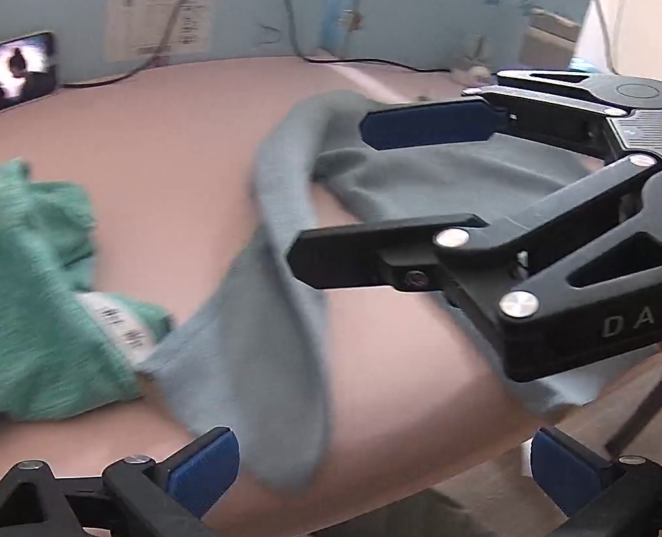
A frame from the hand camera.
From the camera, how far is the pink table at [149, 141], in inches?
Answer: Roughly 14.1 in.
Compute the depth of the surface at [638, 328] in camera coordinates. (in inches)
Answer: Close to 3.5 in.
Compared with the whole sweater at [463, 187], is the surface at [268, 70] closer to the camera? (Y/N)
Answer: N.
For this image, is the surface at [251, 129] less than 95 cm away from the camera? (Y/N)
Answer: Y.
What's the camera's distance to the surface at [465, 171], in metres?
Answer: 0.371 m from the camera.
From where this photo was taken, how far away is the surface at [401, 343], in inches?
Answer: That's 8.5 in.
